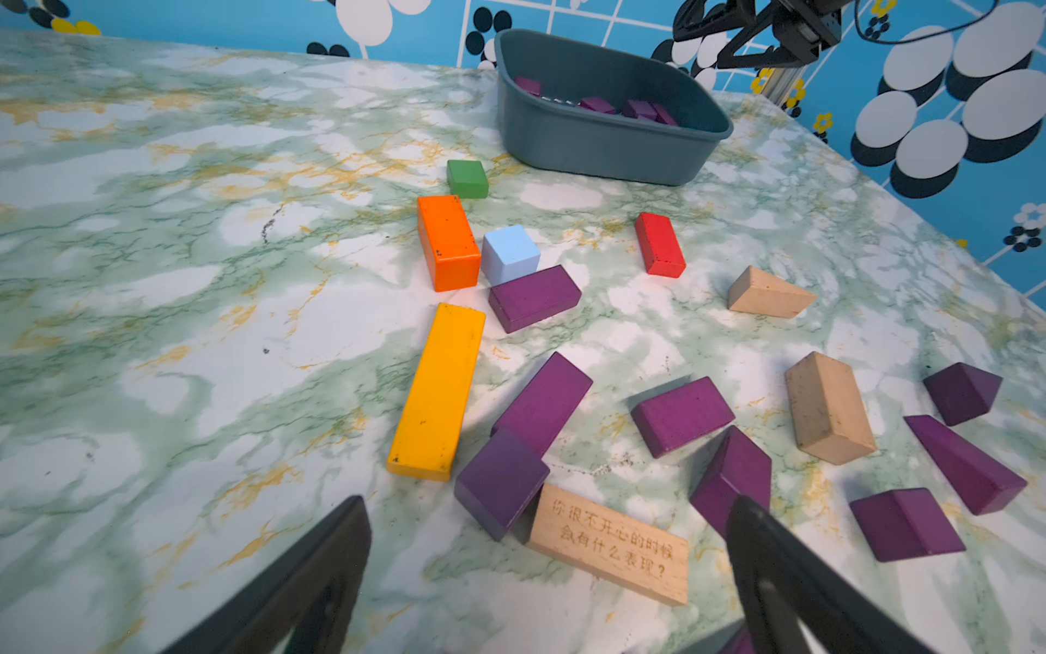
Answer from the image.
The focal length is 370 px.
[INFO] true width of the orange block at <448, 241>: 0.033 meters
[INFO] the light blue cube at <510, 250> range from camera: 0.247 meters
[INFO] measured depth of the orange block at <448, 241>: 0.238 meters
[INFO] length (the orange block at <448, 241>): 0.064 meters
[INFO] the purple brick at <902, 521> depth (from camera): 0.201 meters
[INFO] the purple cube at <688, 412> observed depth: 0.224 meters
